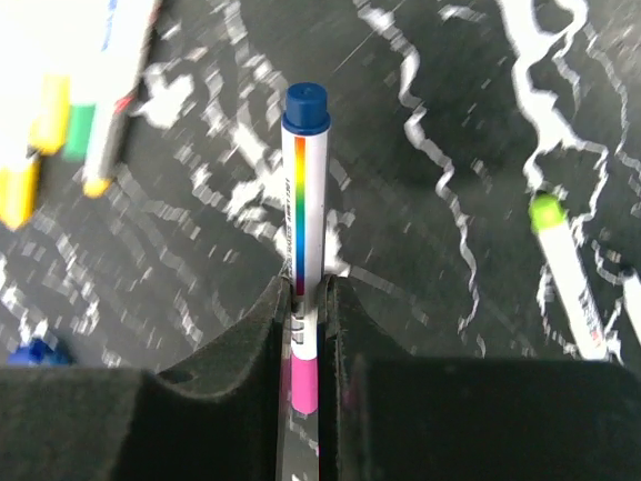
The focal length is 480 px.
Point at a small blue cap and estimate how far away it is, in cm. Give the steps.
Pixel: (306, 120)
Edges: (306, 82), (306, 134)
Size in pixels = 134 − 82 = 52 px
Physical size ≈ 1.1 cm
Distance from the camera = focal length × physical size ÷ size in pixels = 480 × 1.1 ÷ 52 = 10.2 cm
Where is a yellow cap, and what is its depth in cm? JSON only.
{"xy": [97, 186], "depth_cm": 20.6}
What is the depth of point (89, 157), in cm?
19.7
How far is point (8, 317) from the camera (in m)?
0.321
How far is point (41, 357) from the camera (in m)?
0.326
